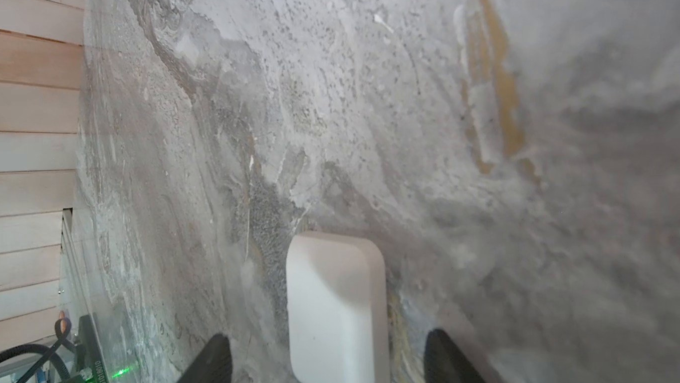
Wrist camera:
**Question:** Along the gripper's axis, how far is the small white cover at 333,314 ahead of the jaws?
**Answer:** 0.017 m

